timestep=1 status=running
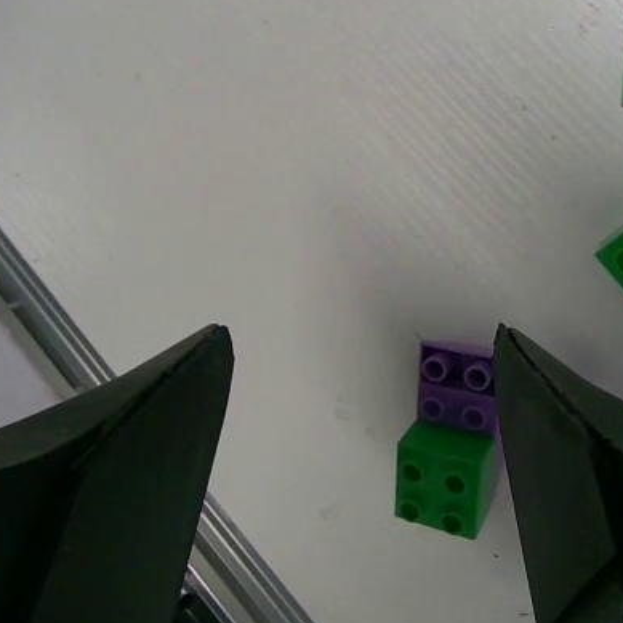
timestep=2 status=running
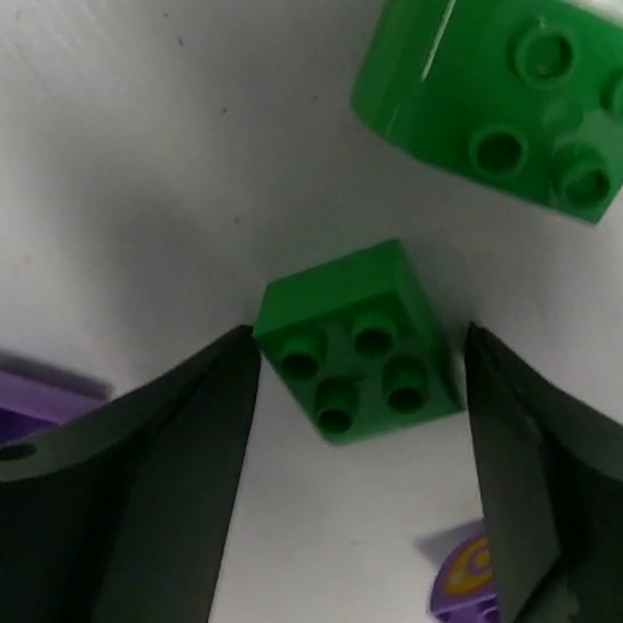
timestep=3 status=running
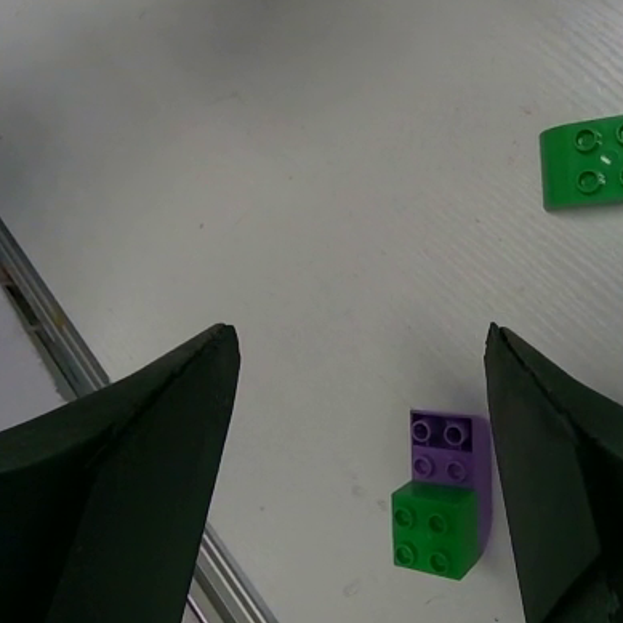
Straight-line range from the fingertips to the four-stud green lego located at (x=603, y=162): 13.8 centimeters.
